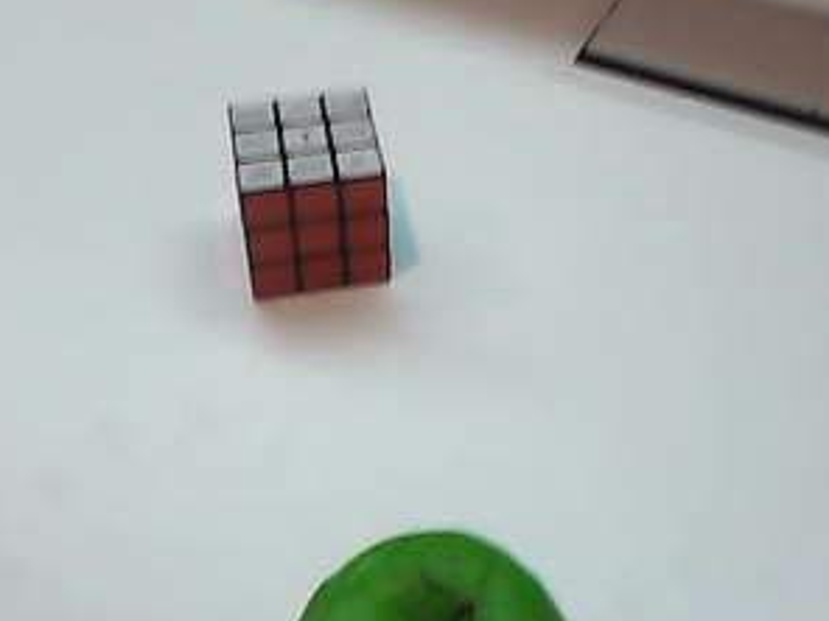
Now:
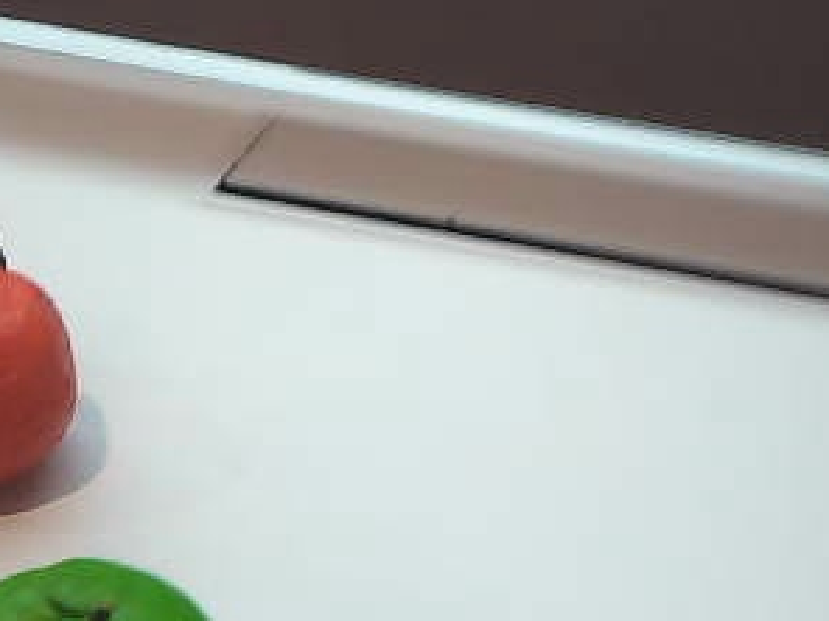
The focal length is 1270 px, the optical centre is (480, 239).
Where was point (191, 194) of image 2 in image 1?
[552, 64]
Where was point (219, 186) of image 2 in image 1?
[580, 54]
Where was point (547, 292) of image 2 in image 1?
out of view
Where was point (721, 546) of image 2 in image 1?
out of view
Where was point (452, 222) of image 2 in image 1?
[812, 113]
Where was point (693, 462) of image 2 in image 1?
out of view
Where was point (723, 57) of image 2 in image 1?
out of view
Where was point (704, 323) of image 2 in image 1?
out of view
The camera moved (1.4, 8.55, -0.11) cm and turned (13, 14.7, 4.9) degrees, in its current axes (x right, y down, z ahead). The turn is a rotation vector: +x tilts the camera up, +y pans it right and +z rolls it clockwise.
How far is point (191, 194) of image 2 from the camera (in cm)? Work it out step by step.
Same point in image 1: (552, 64)
Lens distortion: small
Without the rotation = (552, 64) rotated by (-13, -14.7, -4.9) degrees = (219, 363)
Shift in y = 363 - 194 = 169 px
Pixels from centre = 363 - 239 = 124 px
Depth = (focal length * move down - pixels from centre * move ahead) / shift = (1270 * 8.55 - 124 * (-0.11)) / 169 = (10858.5 - (-13.64)) / 169 = 10872.14 / 169 = 64.3 cm
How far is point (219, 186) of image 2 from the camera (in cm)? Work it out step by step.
Same point in image 1: (580, 54)
Lens distortion: small
Without the rotation = (580, 54) rotated by (-13, -14.7, -4.9) degrees = (247, 351)
Shift in y = 351 - 186 = 165 px
Pixels from centre = 351 - 239 = 112 px
Depth = (focal length * move down - pixels from centre * move ahead) / shift = (1270 * 8.55 - 112 * (-0.11)) / 165 = (10858.5 - (-12.32)) / 165 = 10870.82 / 165 = 65.9 cm
